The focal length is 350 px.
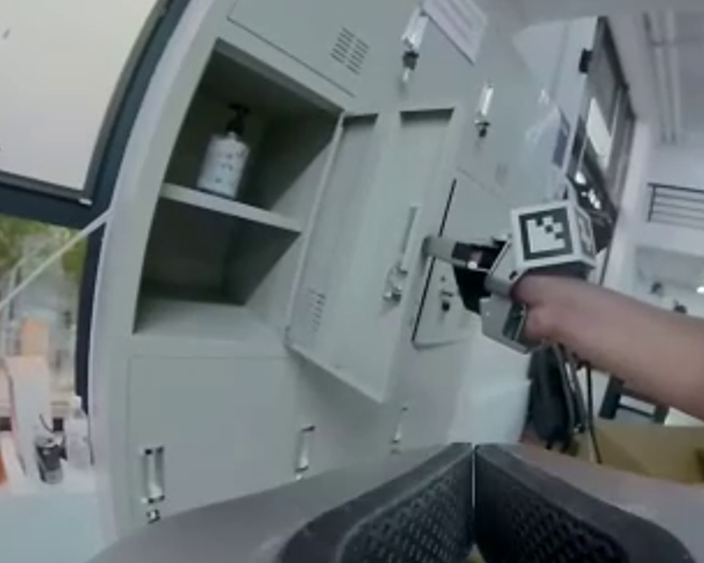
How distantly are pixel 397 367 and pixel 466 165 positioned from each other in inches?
23.30

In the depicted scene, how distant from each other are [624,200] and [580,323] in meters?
6.211

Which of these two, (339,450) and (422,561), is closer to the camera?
(422,561)

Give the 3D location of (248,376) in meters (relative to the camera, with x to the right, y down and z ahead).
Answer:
(-0.178, 0.158, 0.608)

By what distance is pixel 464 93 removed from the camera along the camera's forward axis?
76.8cm

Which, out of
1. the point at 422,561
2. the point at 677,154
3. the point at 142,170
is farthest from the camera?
the point at 677,154

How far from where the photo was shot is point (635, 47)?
122.10 inches

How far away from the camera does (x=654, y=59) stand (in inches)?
129.82

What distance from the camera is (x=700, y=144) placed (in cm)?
401.4

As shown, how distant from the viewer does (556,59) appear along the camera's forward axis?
182.3 centimetres

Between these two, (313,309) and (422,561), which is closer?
(422,561)

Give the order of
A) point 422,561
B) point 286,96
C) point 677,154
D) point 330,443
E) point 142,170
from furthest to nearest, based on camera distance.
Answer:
point 677,154, point 330,443, point 286,96, point 142,170, point 422,561

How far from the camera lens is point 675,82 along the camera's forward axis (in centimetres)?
345.4

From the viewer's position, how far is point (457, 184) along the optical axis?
828mm

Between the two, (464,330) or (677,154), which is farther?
(677,154)

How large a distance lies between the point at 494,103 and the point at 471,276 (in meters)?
0.708

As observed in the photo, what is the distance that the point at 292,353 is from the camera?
2.145ft

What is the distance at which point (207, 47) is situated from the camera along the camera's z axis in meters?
0.449

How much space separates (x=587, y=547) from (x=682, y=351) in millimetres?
303

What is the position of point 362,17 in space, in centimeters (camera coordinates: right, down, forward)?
(-0.9, -47.8, 56.4)

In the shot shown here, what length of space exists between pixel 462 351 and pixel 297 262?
23.97 inches

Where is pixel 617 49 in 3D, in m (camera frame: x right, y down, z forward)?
(3.385, -3.279, 3.332)

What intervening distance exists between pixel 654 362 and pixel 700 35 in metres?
5.704
